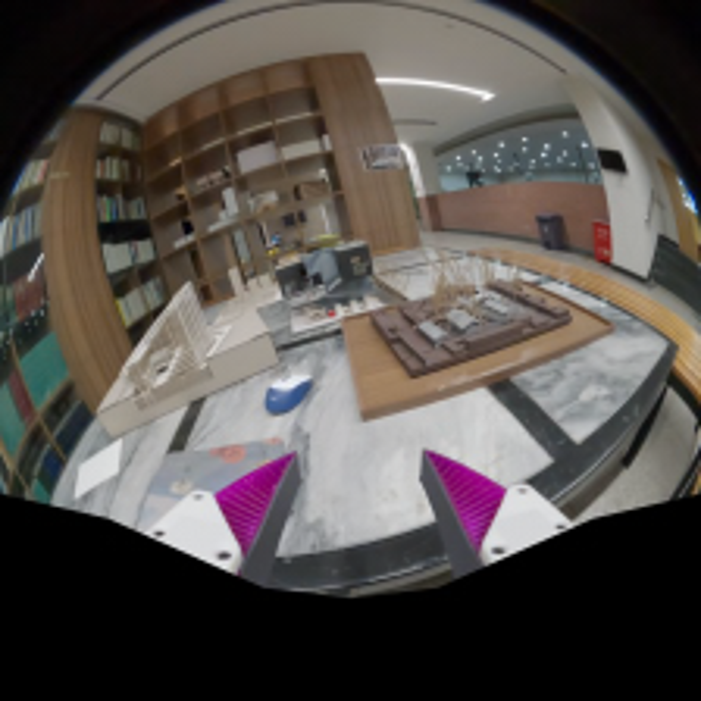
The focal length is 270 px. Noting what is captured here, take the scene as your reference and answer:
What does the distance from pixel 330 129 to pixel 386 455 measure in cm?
302.2

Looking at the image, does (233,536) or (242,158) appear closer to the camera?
(233,536)

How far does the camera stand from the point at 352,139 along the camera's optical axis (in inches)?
87.18

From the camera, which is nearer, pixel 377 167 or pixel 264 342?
pixel 264 342

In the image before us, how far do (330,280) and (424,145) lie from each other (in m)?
7.60

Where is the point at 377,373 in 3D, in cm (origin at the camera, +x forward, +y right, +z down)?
(49.7, 4.8, 4.4)

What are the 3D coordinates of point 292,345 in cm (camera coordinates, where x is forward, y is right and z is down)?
(73.2, -15.8, -1.1)

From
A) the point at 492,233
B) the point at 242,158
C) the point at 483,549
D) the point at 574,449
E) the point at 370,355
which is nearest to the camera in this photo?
the point at 483,549

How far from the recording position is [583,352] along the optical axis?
39.4 centimetres

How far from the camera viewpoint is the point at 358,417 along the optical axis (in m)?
0.41

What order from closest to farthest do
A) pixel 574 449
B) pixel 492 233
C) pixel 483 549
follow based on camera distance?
pixel 483 549
pixel 574 449
pixel 492 233

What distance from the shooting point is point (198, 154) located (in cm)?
211.3

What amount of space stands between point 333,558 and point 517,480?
21.7cm

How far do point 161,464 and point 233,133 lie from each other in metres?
3.27

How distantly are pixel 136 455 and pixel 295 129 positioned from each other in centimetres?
340.9

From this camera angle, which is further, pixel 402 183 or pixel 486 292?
pixel 402 183

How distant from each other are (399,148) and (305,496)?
314.0 centimetres

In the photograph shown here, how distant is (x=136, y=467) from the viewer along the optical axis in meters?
0.37

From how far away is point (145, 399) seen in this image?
0.51 m

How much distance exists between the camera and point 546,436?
275mm

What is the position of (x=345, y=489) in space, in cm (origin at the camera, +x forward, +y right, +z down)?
(29.7, -0.6, 16.7)

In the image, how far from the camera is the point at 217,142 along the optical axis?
2.08 m

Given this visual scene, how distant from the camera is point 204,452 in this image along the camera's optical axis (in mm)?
402
